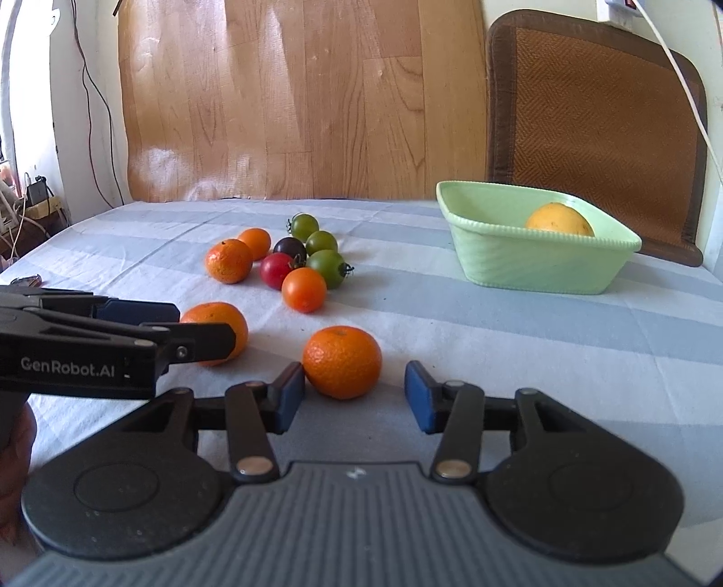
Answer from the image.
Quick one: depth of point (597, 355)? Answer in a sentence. Seen from the camera, point (597, 355) lies at a depth of 16.6 cm.
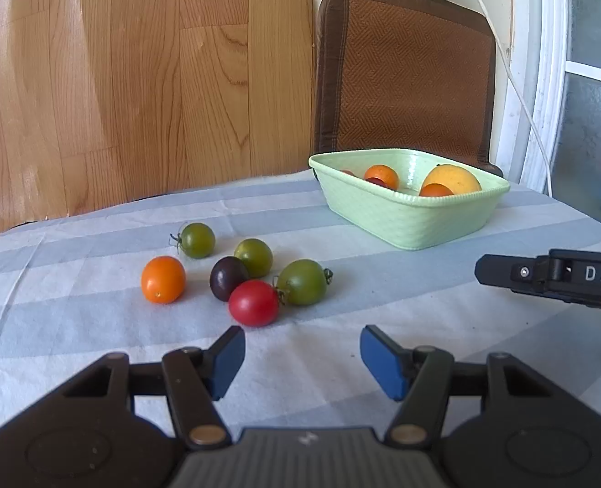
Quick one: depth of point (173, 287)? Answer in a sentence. Seen from the camera, point (173, 287) lies at a depth of 20.6 cm.
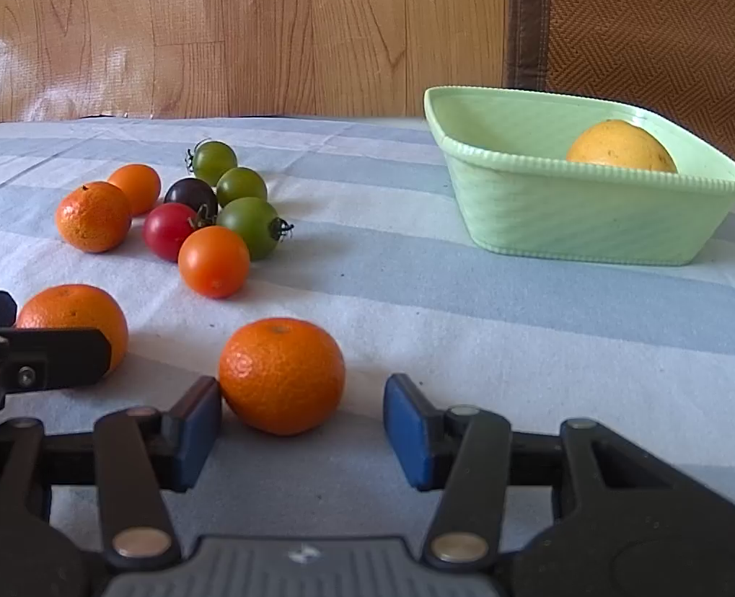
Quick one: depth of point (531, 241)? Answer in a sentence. Seen from the camera, point (531, 241) lies at a depth of 24.6 cm.
